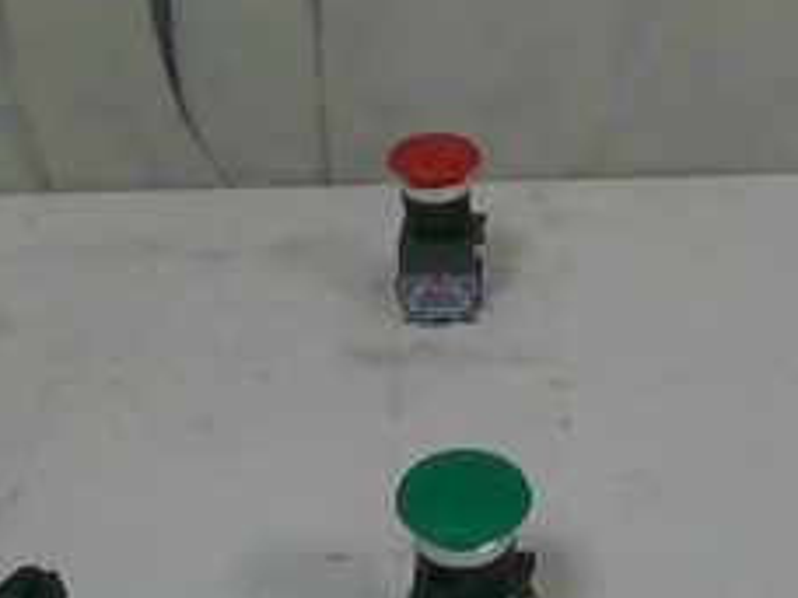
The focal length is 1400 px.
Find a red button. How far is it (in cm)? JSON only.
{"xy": [432, 159], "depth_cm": 57.2}
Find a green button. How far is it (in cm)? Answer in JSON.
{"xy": [460, 498], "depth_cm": 38.3}
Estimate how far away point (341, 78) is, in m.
0.67
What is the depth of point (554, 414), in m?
0.55
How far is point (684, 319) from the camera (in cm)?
59.9
